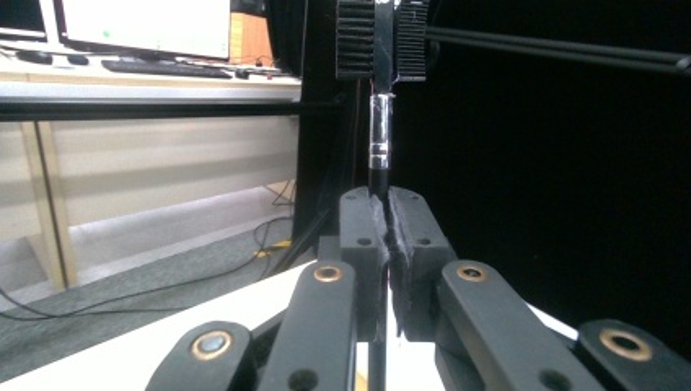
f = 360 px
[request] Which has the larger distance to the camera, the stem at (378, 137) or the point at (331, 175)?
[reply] The point at (331, 175).
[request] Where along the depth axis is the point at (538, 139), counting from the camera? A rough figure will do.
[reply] 96 cm.
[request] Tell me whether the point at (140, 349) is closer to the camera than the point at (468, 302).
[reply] No.
